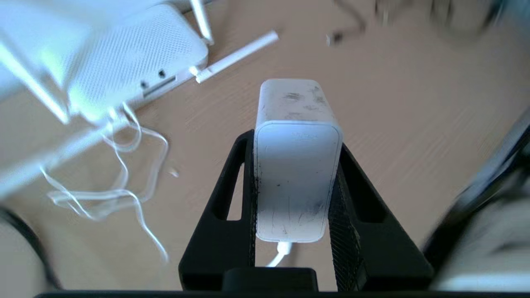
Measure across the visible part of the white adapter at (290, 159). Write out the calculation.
Actual size ≈ 3.1 cm
Edges: (254, 159), (338, 161)
Size in pixels = √((338 − 254)² + (161 − 159)²) = 84 px
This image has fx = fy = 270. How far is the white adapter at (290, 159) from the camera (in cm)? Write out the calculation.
Distance = focal length × actual size ÷ size in pixels = 270 × 3.1 ÷ 84 = 10.0 cm
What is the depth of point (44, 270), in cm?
33.1
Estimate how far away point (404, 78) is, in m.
0.542
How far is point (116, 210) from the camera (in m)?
0.368
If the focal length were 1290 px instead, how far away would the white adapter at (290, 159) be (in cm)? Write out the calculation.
Distance = focal length × actual size ÷ size in pixels = 1290 × 3.1 ÷ 84 = 47.6 cm
